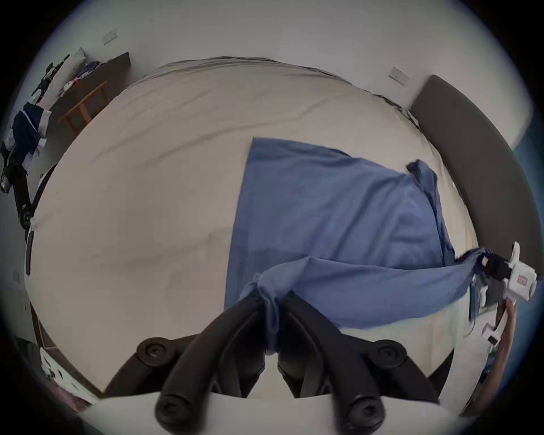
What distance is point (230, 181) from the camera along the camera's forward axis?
0.26m

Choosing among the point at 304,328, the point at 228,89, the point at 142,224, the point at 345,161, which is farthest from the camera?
the point at 228,89

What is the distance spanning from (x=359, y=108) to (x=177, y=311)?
34.48 inches

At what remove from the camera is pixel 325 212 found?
25.6 centimetres

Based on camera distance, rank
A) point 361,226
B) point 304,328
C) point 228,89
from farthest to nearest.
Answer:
point 228,89, point 361,226, point 304,328

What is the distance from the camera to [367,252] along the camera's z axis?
0.24 m

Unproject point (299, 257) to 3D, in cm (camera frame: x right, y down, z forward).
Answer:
(3.7, 5.5, 21.6)

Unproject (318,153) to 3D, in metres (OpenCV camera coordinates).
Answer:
(0.099, -0.139, 0.322)

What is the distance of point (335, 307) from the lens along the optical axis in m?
0.21

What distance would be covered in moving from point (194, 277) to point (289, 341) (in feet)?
0.52

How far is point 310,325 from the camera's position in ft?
0.20

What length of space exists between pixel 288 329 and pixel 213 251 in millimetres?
158

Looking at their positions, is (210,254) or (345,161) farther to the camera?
(345,161)

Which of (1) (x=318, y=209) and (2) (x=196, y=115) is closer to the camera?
(1) (x=318, y=209)

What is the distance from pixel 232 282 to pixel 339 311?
165 millimetres

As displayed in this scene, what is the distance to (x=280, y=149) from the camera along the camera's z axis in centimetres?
30.7

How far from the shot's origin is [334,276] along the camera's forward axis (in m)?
0.21

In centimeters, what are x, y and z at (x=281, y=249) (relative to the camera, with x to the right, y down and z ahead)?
(1.2, 4.3, 21.9)

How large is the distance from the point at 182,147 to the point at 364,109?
747 millimetres

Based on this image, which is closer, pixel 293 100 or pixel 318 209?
pixel 318 209

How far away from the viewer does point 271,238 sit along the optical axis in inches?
8.83

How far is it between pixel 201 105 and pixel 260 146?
0.848 feet

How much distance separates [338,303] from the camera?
0.681 ft
